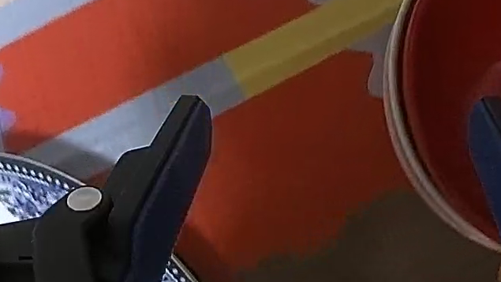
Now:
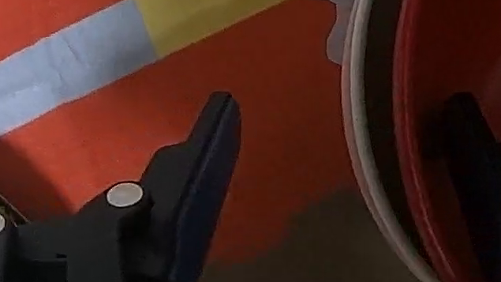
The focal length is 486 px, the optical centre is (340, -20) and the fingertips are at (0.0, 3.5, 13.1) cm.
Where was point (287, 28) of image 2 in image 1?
[337, 74]
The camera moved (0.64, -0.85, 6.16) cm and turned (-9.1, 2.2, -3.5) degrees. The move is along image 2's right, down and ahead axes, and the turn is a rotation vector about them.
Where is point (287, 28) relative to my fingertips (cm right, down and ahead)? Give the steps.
Same point in image 1: (337, 74)
Lens distortion: small
Without the rotation = (337, 74) rotated by (9.1, -2.2, 3.5) degrees = (315, -5)
Disparity in y = -5 − 28 = -33 px
Pixels from centre = -5 − (-20) = 15 px
Depth = (focal length × move down − pixels from centre × move ahead) ÷ disparity = (486 × (-0.85) − 15 × 6.16) ÷ (-33) = (-413.1 − 92.4) ÷ (-33) = -505.5 ÷ (-33) = 15.3 cm
Right of the camera = (x − centre x) × depth ÷ focal length = (287 − 340) × 15.3 ÷ 486 = -1.7 cm
Down from the camera = (y − centre y) × depth ÷ focal length = (28 − (-20)) × 15.3 ÷ 486 = 1.5 cm
From the fingertips = (right, down, depth) − fingertips = (-1.7, 1.5, 15.3) − (0.0, 3.5, 13.1) = (-1.7, -2.0, 2.2) cm
Between the fingers? no
